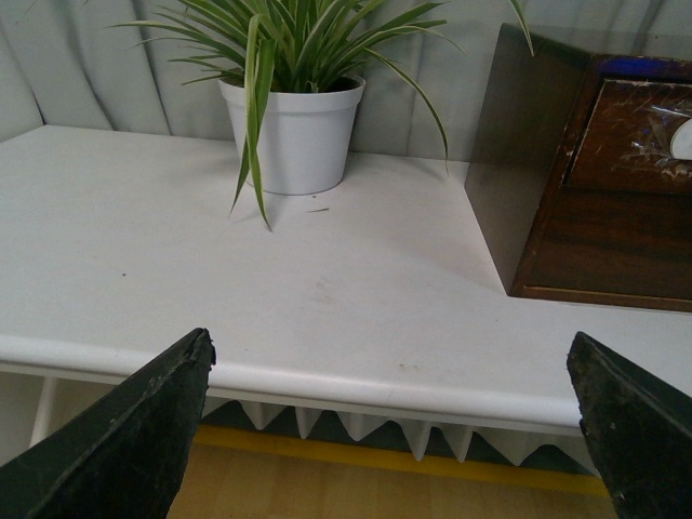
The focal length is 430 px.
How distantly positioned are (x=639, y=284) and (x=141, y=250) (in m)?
0.485

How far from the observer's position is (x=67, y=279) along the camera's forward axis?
1.316 ft

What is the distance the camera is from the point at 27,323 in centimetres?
34.9

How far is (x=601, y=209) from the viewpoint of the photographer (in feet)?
1.149

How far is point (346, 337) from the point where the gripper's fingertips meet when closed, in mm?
255

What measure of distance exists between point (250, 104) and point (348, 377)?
281 mm

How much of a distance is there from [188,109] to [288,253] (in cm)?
40.7

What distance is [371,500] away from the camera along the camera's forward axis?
105.2 centimetres

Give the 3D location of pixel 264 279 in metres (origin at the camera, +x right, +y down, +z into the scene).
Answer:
(-0.078, 0.013, 0.415)

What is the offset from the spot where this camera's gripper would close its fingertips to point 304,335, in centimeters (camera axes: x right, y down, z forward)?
(-4.4, 3.9, 25.1)

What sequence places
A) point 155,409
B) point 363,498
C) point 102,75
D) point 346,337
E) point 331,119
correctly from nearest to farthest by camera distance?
point 155,409 < point 346,337 < point 331,119 < point 102,75 < point 363,498

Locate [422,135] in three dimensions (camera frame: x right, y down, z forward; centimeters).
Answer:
(12.2, -20.7, 68.8)

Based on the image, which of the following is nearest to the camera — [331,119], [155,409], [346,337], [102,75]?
[155,409]

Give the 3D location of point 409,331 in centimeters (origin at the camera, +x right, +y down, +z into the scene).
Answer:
(5.4, 5.5, 36.4)

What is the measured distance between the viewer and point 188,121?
0.726m

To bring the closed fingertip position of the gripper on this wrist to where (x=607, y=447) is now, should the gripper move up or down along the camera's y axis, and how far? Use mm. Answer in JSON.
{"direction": "down", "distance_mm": 18}

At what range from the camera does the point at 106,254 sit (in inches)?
17.27

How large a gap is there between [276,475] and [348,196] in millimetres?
837

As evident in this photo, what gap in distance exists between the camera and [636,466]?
79 millimetres

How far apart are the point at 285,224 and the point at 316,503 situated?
2.709ft

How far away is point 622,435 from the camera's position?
8.1 cm

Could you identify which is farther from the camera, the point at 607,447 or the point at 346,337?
the point at 346,337

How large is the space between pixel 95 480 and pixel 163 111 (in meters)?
0.765

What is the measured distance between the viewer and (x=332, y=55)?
1.716 ft

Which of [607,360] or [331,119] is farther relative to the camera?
[331,119]

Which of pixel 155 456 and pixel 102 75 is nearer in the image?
pixel 155 456

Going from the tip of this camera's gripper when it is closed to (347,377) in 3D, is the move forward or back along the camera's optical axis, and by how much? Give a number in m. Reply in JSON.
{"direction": "forward", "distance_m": 0.217}
